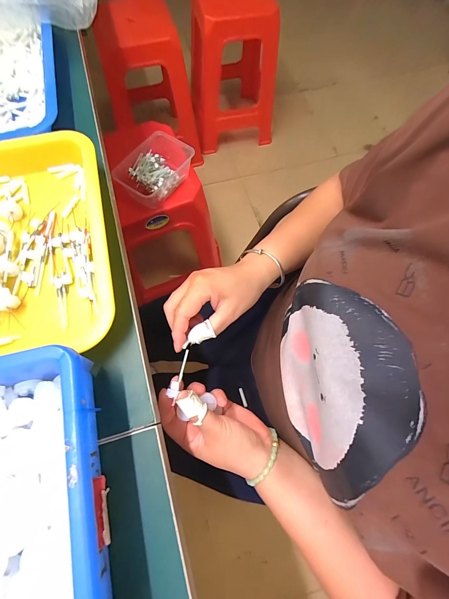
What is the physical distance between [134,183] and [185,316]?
1.462ft

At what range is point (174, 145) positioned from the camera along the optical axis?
0.62 m

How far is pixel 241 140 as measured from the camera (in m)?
1.29

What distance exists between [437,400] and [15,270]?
38.1 centimetres

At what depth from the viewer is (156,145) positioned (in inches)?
24.83

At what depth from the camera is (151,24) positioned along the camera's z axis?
2.893 ft

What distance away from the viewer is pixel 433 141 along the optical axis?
0.20 meters

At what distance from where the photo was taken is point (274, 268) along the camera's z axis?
328 millimetres

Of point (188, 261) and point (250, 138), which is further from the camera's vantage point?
point (250, 138)

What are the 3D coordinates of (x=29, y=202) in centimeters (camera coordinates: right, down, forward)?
(-22.5, -11.1, 30.2)

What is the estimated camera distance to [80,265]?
0.890 ft

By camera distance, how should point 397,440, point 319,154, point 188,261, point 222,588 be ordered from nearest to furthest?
point 397,440, point 222,588, point 188,261, point 319,154

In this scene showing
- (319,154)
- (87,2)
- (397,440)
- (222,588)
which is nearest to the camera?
(397,440)

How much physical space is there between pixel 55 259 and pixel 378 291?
310 mm

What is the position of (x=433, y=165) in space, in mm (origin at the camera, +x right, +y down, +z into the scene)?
(151, -97, 201)

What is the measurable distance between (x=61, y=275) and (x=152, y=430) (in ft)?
0.58

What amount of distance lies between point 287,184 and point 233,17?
0.61 m

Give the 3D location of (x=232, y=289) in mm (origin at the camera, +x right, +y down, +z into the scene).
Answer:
(8, -10, 295)

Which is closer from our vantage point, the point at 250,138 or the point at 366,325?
the point at 366,325

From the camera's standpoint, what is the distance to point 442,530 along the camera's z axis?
0.488ft

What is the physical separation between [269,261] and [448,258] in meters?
0.17

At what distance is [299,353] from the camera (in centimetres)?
28.8

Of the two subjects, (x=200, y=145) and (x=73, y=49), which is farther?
(x=200, y=145)
